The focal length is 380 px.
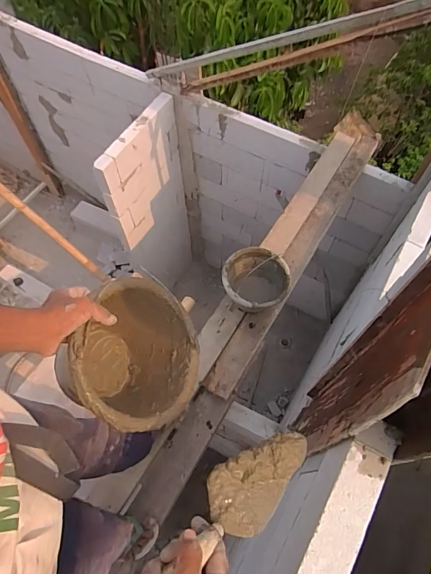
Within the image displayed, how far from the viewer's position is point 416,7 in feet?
3.912

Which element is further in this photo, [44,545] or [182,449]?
[182,449]

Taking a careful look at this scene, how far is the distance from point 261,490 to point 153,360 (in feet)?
1.191

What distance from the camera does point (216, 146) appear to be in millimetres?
2428

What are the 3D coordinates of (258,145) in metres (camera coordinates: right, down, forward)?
(0.262, -0.833, 2.244)

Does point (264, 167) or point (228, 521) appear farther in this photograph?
point (264, 167)

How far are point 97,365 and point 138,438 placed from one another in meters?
0.497

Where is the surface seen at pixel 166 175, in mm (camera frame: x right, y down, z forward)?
(-302, -717, 2486)

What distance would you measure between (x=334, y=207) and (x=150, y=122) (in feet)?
3.762

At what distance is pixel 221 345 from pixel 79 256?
5.019ft

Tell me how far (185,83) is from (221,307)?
1.408 meters

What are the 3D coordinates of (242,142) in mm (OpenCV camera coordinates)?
(171, -865, 2294)

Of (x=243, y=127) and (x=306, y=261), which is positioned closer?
(x=306, y=261)

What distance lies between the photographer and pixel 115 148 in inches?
82.07

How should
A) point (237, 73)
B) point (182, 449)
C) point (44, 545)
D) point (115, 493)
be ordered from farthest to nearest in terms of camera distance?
point (237, 73), point (182, 449), point (115, 493), point (44, 545)

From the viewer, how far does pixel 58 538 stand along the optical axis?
0.449 metres

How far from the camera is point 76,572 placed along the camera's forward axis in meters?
0.550

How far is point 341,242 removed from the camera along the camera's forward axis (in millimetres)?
2543

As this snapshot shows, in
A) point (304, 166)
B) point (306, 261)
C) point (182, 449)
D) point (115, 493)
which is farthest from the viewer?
point (304, 166)

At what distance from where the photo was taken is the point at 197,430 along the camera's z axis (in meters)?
1.376

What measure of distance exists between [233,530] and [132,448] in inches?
29.74

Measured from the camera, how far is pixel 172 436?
134.6 centimetres

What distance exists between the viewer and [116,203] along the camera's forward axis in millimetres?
2270
